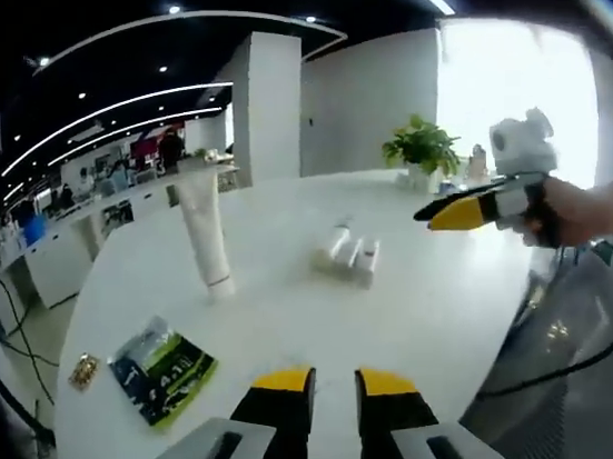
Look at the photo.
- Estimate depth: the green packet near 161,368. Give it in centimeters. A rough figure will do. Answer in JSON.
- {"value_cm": 21}
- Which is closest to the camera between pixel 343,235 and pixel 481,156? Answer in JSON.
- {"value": "pixel 343,235"}
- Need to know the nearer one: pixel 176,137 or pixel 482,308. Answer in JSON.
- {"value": "pixel 482,308"}
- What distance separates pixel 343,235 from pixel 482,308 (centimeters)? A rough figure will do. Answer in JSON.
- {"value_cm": 28}
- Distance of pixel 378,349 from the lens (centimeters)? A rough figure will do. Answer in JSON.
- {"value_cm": 23}
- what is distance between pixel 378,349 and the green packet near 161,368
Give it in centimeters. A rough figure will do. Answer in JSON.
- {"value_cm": 27}
